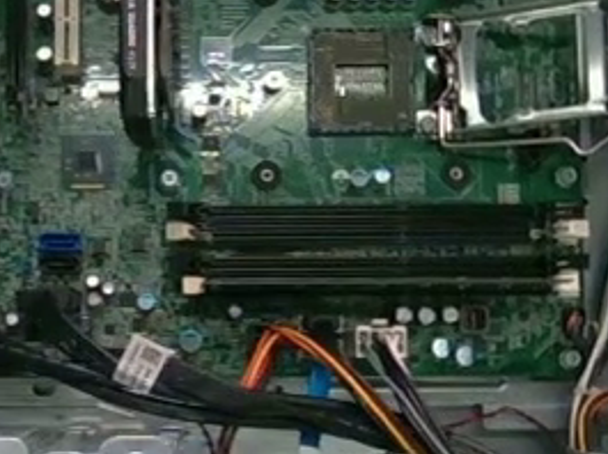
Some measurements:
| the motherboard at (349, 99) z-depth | 0.380 metres |
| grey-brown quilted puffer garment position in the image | Not in this picture |
